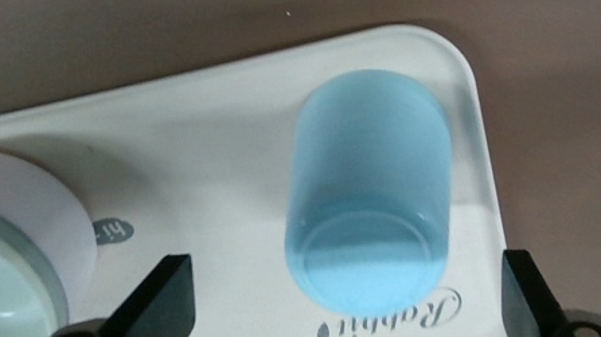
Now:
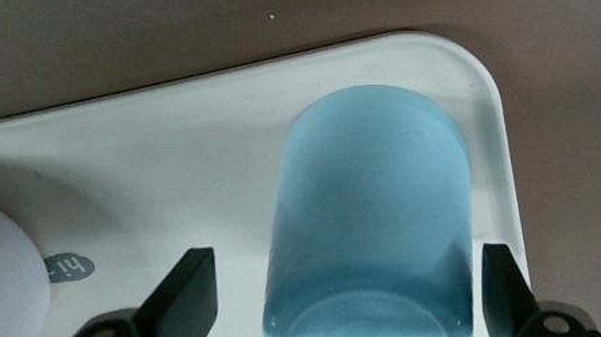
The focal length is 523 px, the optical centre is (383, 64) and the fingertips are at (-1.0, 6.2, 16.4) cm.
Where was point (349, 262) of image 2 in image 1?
[351, 192]
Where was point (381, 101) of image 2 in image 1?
[377, 82]
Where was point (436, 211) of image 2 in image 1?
[422, 163]
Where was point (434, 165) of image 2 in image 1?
[421, 130]
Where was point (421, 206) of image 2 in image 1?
[410, 159]
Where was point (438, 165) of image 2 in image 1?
[424, 130]
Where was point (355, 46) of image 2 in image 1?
[356, 36]
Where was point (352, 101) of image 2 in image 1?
[354, 83]
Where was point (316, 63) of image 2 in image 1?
[324, 51]
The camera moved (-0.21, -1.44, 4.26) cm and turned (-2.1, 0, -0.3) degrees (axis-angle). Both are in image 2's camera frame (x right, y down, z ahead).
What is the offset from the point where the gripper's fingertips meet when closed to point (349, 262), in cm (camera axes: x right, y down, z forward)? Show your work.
In image 1: (351, 192)
Lens distortion: small
Without the rotation = (351, 192) rotated by (2.1, 0, 0.3) degrees = (351, 172)
Parallax in y = 172 - 262 = -90 px
Pixels from centre = 172 - 64 = 108 px
Depth = (focal length × move down - pixels from centre × move ahead) / parallax = (523 × (-1.44) - 108 × 4.26) / (-90) = (-753.12 - 460.08) / (-90) = -1213.2 / (-90) = 13.5 cm
Right of the camera = (x - centre x) × depth / focal length = (349 - 383) × 13.5 / 523 = -0.9 cm
Down from the camera = (y - centre y) × depth / focal length = (262 - 64) × 13.5 / 523 = 5.1 cm
From the fingertips = (right, down, depth) - fingertips = (-0.9, 5.1, 13.5) - (-1.0, 6.2, 16.4) = (0.1, -1.1, -2.9) cm
Would closing now pinch that exact spot? maybe
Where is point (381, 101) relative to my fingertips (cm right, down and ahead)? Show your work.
In image 1: (377, 82)
Lens distortion: small
Without the rotation = (377, 82) rotated by (2.1, 0, 0.3) degrees = (377, 63)
Parallax in y = 63 - 101 = -38 px
Pixels from centre = 63 - 64 = -1 px
Depth = (focal length × move down - pixels from centre × move ahead) / parallax = (523 × (-1.44) - (-1) × 4.26) / (-38) = (-753.12 - (-4.26)) / (-38) = -748.86 / (-38) = 19.7 cm
Right of the camera = (x - centre x) × depth / focal length = (381 - 383) × 19.7 / 523 = -0.1 cm
Down from the camera = (y - centre y) × depth / focal length = (101 - 64) × 19.7 / 523 = 1.4 cm
From the fingertips = (right, down, depth) - fingertips = (-0.1, 1.4, 19.7) - (-1.0, 6.2, 16.4) = (0.9, -4.8, 3.3) cm
Would closing now pinch that exact spot? no
